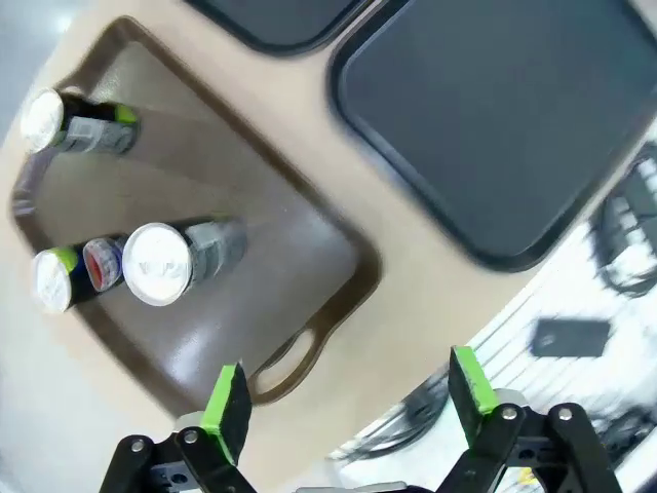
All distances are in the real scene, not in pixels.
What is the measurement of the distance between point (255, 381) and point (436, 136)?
0.296 m

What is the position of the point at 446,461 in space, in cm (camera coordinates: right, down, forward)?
(17.6, 31.4, 47.8)

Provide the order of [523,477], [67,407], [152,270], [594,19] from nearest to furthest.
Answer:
[152,270] < [594,19] < [67,407] < [523,477]

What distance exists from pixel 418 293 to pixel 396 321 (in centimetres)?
3.4

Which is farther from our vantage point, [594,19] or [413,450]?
[413,450]

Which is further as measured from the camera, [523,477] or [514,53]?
[523,477]

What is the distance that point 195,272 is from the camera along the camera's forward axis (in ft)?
0.767

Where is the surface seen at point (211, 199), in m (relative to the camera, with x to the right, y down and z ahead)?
(-0.109, -0.049, 0.336)

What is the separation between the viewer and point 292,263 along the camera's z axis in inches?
13.35

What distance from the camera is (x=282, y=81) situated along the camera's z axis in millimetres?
311

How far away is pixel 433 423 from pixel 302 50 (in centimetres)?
49.8

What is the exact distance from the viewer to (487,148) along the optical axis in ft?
0.988

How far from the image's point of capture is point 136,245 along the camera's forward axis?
0.221 m

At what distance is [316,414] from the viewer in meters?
0.369

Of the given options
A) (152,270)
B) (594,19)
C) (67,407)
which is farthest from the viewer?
(67,407)

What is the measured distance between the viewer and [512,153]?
29.9 cm

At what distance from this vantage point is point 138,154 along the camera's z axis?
0.337 m

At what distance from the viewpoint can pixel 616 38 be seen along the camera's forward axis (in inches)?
10.00

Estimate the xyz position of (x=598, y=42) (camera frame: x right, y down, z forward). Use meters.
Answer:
(0.273, -0.211, 0.260)

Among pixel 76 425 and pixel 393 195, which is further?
pixel 76 425

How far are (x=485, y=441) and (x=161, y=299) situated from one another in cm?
20.8

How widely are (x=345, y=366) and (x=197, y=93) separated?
30.0 centimetres
